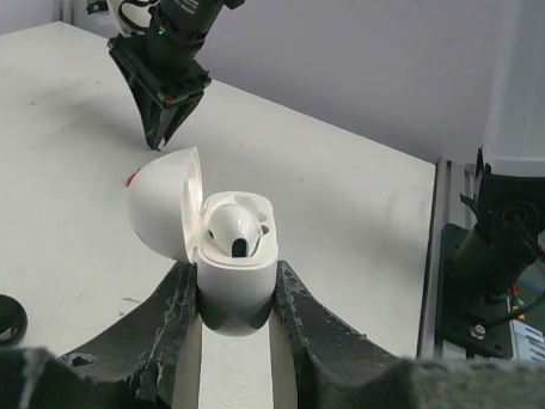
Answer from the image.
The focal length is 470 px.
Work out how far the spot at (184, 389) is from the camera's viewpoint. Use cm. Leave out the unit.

9.7

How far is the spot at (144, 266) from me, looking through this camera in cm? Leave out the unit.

40.5

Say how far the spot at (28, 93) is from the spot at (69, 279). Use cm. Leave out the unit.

33.9

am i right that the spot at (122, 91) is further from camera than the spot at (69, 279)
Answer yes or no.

Yes

